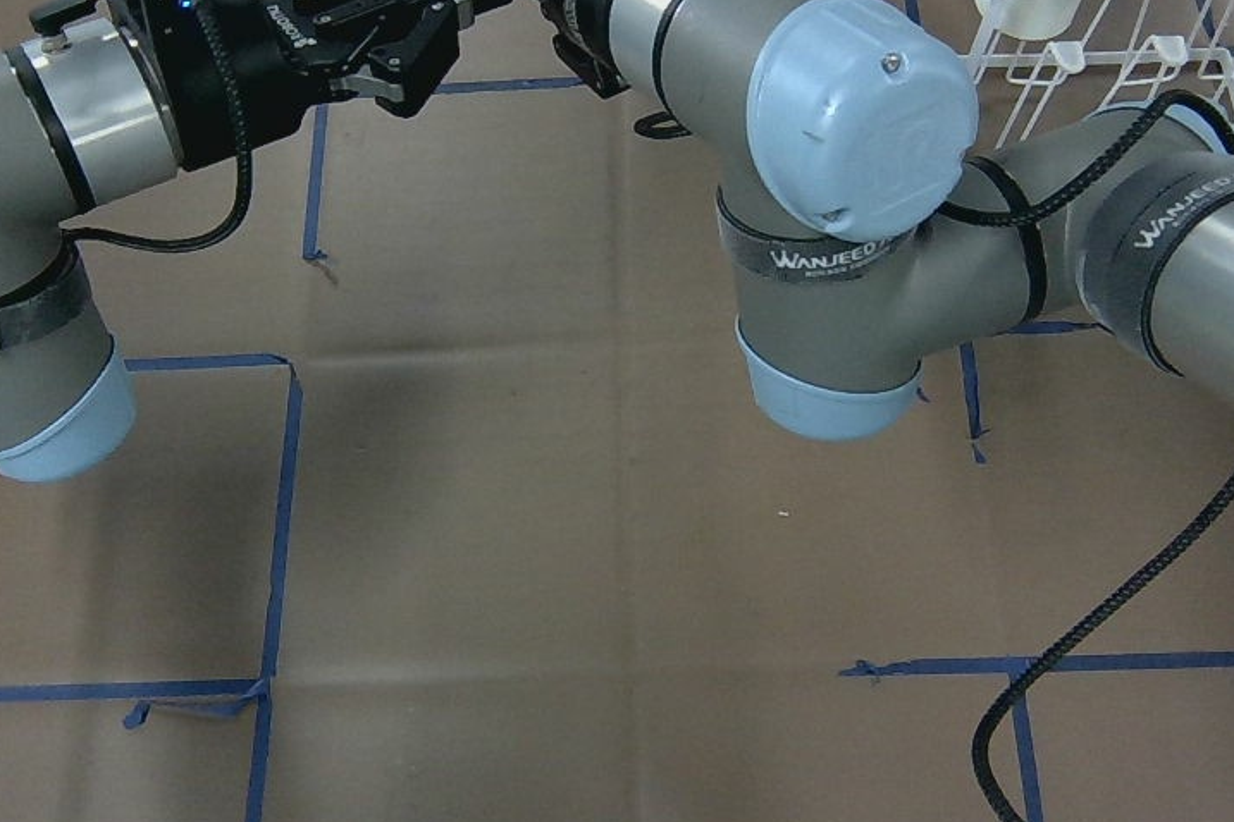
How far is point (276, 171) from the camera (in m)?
0.965
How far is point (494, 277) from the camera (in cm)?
91.1
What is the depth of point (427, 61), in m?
0.555
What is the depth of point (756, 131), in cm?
41.7
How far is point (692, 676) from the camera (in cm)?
78.4
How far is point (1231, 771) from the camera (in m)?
0.744
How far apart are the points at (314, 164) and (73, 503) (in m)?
0.317
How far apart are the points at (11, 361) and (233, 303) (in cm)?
38.5
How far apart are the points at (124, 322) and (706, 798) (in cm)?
55.0
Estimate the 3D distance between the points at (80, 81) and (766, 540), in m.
0.520
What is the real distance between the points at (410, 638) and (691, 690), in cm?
18.9
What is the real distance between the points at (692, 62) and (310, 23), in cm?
20.9
